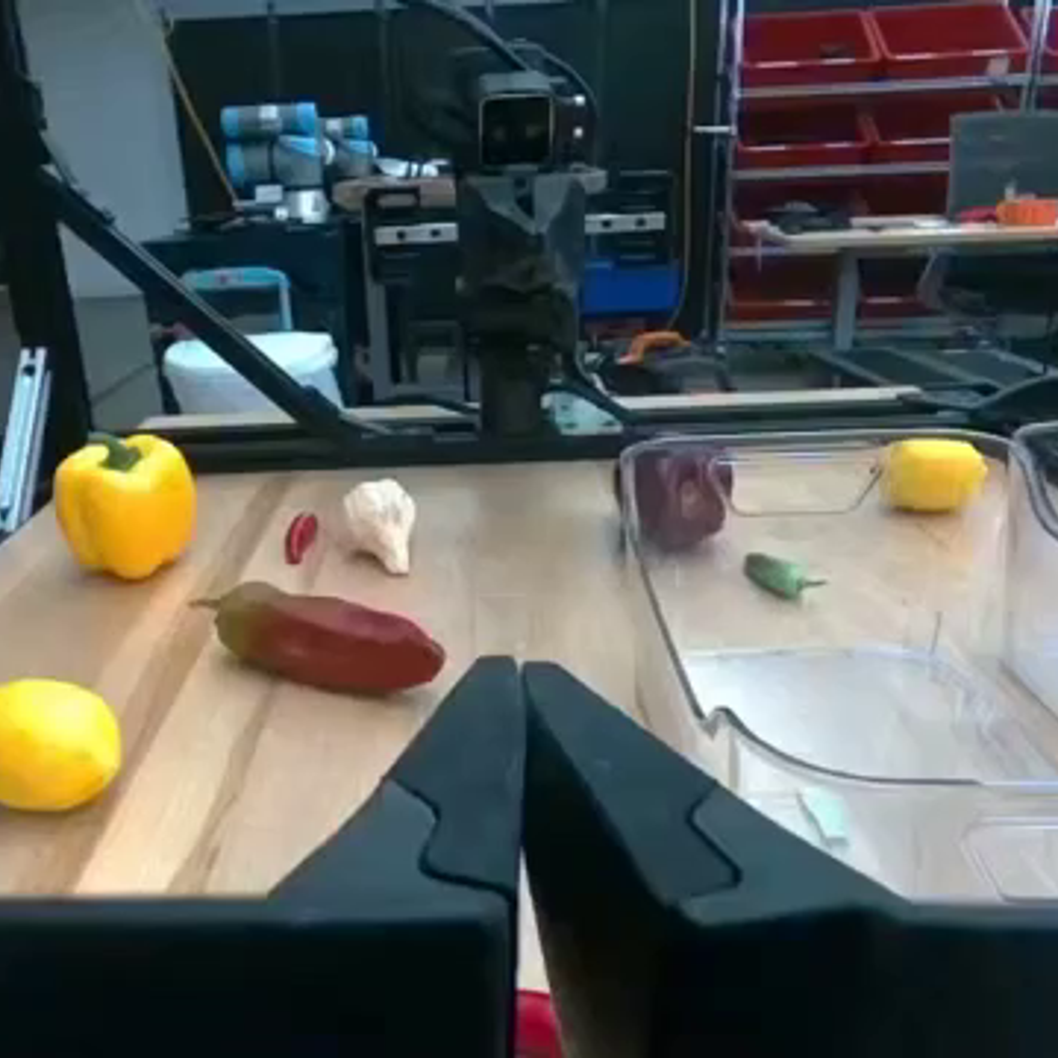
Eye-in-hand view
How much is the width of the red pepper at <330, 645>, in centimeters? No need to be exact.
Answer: Around 4 centimeters across.
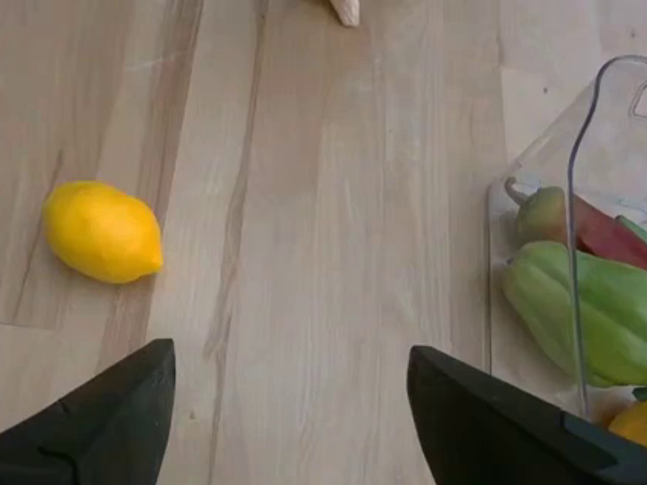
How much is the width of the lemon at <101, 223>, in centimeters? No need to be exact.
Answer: Around 5 centimeters across.
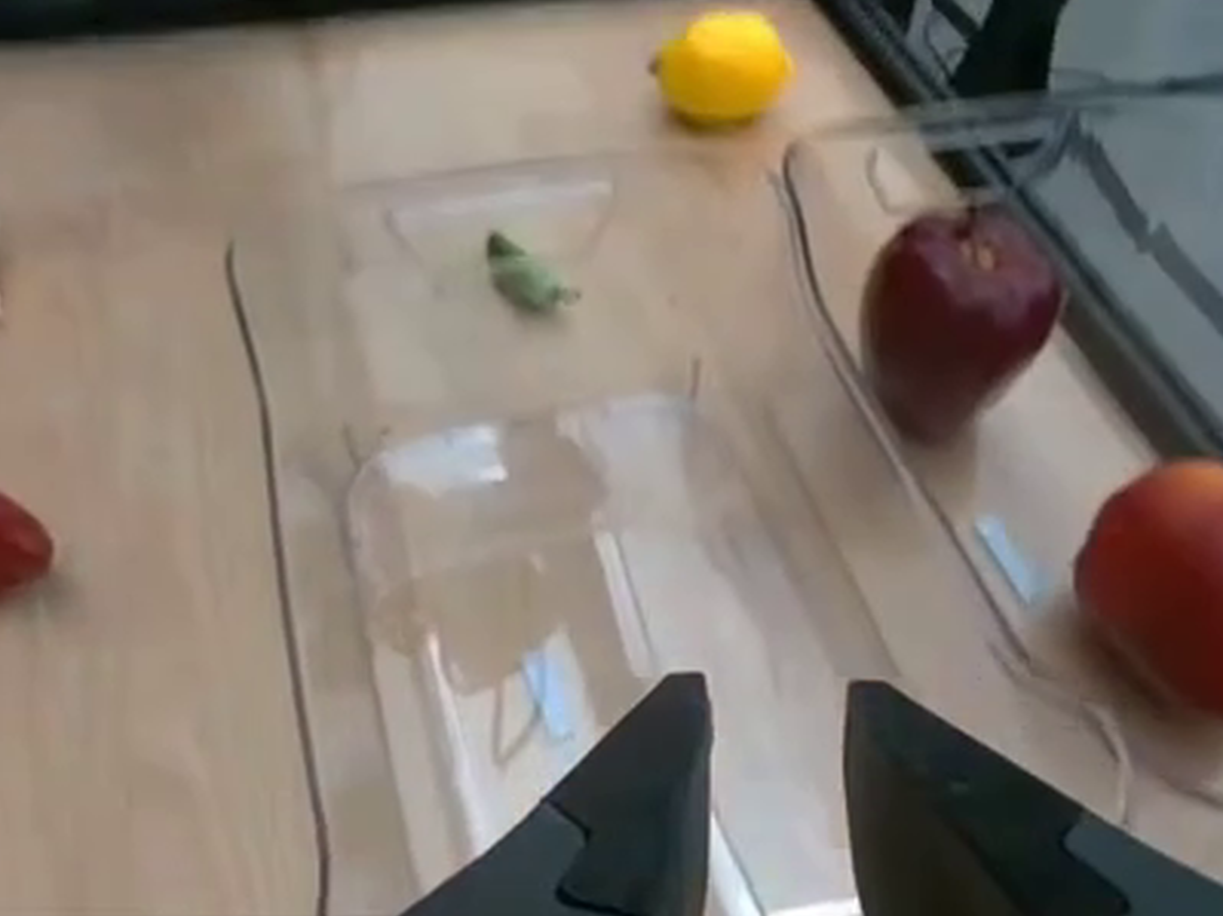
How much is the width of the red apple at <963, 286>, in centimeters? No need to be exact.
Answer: Around 7 centimeters across.
